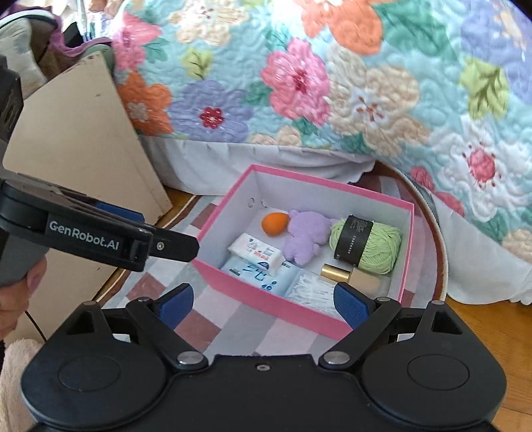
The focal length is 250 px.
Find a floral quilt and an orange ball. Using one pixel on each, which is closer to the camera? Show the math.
Floral quilt: at (422, 86), depth ≈ 19.0 cm
Orange ball: at (274, 222), depth ≈ 43.8 cm
Comparison: 19.0 < 43.8
Closer: floral quilt
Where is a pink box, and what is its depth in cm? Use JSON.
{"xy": [265, 189], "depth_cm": 46.2}
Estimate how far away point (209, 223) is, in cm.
36.2
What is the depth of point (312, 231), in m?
0.408
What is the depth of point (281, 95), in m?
0.387
